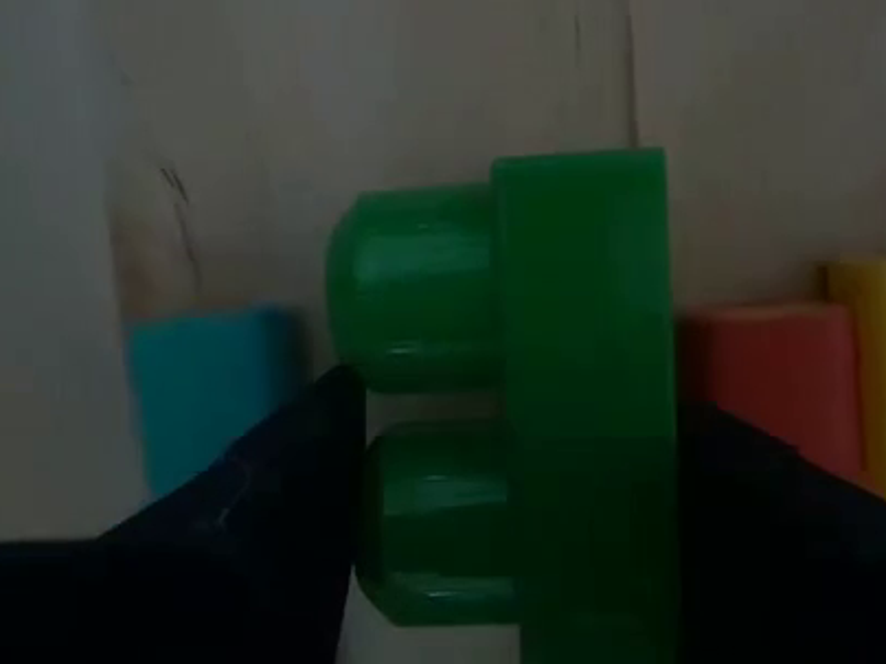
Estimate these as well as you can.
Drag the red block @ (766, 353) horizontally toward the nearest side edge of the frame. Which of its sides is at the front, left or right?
Right
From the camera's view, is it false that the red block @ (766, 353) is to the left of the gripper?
Yes
